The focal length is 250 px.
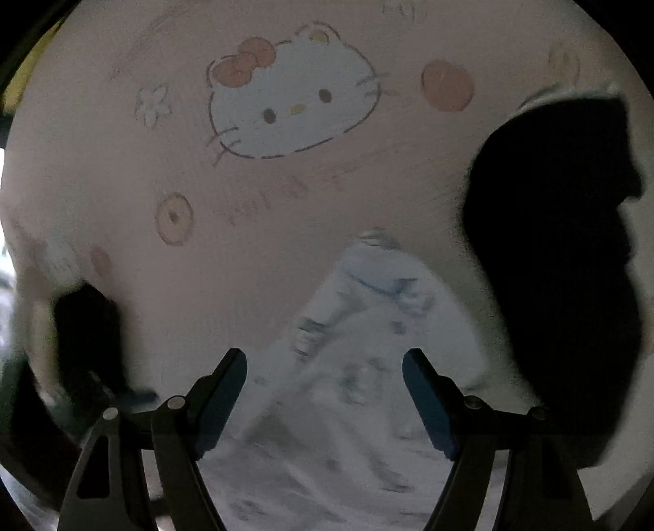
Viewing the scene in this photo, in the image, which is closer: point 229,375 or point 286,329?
point 229,375

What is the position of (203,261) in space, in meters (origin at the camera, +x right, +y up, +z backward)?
(-0.150, 0.021, -0.282)

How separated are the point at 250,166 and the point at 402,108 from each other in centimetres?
18.5

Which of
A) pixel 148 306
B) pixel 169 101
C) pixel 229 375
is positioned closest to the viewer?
pixel 229 375

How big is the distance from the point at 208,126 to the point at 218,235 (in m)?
0.130

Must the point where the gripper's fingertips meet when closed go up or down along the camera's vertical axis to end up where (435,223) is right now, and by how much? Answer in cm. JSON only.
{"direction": "up", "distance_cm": 9.0}

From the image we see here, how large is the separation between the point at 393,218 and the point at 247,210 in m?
0.159

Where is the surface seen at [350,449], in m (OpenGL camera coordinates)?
(0.023, -0.156, -0.190)

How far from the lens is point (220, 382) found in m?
0.085

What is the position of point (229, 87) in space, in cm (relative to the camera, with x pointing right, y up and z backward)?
(-10.1, 20.3, -19.4)

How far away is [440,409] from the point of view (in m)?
0.072

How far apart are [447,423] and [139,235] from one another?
395 millimetres

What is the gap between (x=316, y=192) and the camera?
0.257 metres

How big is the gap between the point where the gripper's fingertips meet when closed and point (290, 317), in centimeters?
13.2

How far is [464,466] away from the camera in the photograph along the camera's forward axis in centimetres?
4.4

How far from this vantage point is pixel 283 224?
0.264 meters

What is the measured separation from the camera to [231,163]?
0.248 m

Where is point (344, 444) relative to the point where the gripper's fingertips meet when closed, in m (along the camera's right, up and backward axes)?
(0.016, -0.116, -0.064)

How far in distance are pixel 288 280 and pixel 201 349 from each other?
5.79 inches

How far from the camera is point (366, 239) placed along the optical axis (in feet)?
0.795

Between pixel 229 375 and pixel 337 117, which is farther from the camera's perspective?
pixel 337 117

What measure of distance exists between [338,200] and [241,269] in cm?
13.1

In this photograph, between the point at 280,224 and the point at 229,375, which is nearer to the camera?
the point at 229,375

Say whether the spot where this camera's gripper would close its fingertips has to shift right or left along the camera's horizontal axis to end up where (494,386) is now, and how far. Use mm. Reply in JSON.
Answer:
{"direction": "right", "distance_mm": 146}

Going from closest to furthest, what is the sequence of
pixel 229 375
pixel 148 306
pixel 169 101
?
pixel 229 375
pixel 169 101
pixel 148 306

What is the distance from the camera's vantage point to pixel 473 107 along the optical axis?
0.212m

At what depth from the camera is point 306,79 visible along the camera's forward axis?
7.99 inches
